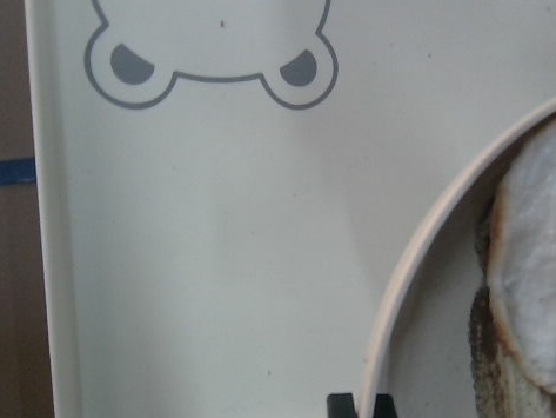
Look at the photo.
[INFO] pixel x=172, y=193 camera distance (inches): 8.6
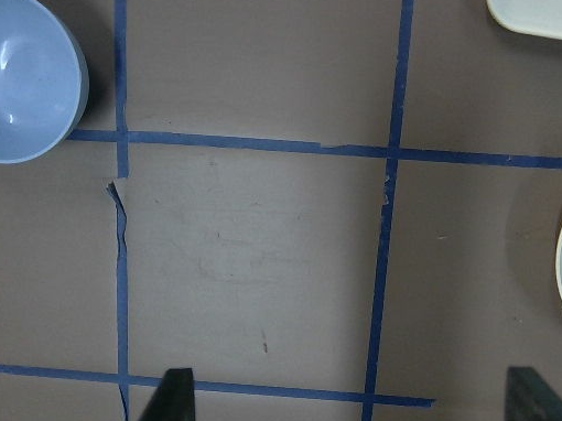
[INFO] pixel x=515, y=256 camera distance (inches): 17.9
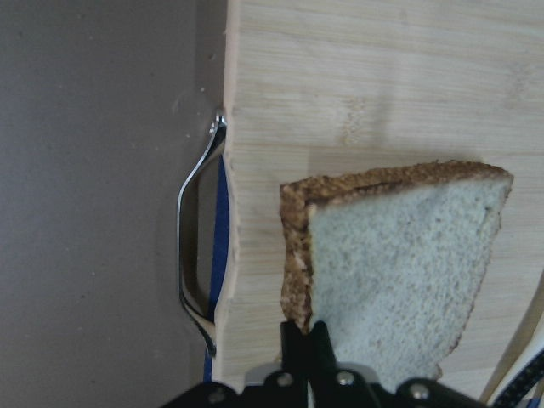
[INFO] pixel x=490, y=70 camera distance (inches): 6.5
